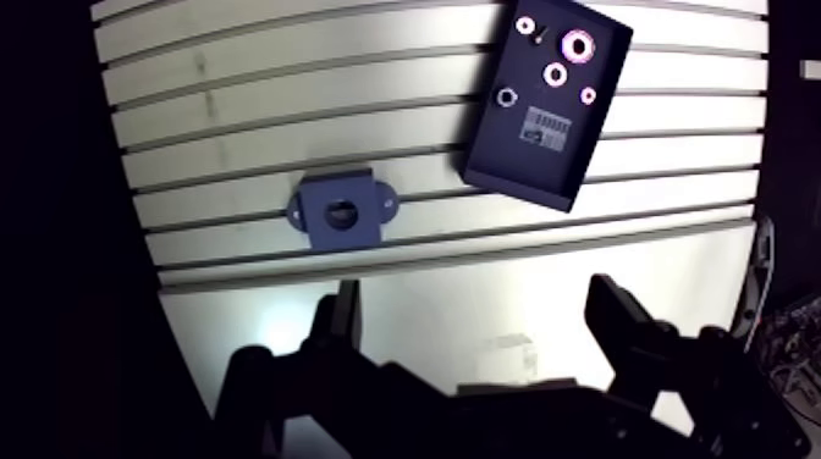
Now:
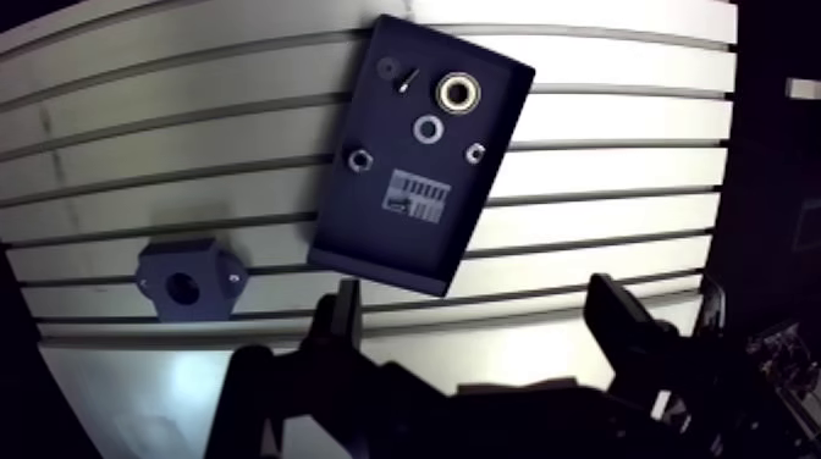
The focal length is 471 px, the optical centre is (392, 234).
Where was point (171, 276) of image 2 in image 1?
[330, 204]
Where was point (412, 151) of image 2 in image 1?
[543, 92]
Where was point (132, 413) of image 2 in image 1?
hidden
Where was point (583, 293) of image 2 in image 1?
[666, 217]
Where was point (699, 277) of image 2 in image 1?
[751, 207]
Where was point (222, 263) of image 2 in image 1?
[380, 190]
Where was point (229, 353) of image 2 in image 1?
[373, 280]
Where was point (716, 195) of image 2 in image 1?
[760, 137]
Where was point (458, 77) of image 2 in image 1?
[578, 34]
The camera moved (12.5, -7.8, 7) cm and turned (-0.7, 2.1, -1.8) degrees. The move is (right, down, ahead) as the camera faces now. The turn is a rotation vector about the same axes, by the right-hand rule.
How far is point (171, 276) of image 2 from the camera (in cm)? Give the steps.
Match in image 1: (330, 204)
Lens distortion: too large to triangulate
Estimated depth ≈ 40.1 cm
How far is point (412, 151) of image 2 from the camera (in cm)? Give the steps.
Match in image 1: (543, 92)
Lens distortion: too large to triangulate
Estimated depth ≈ 37.8 cm
